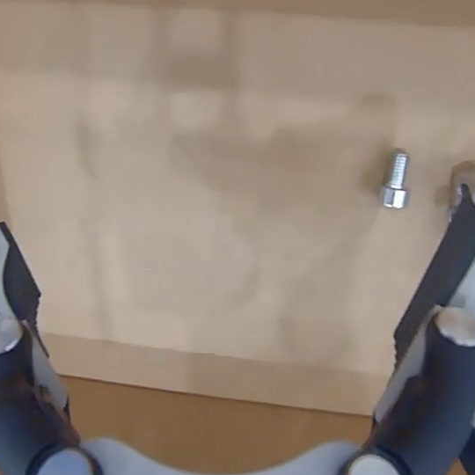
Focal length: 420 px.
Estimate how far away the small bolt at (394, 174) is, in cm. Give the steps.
Physical span ≈ 2.3 cm
Edges: (393, 208), (396, 150)
Apparent span = √((396 - 393)² + (208 - 150)²) = 58 px
Depth = focal length × physical span / apparent span = 420 × 2.3 / 58 = 16.7 cm
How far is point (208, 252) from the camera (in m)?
0.193
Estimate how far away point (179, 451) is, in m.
0.204
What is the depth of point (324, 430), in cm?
21.9
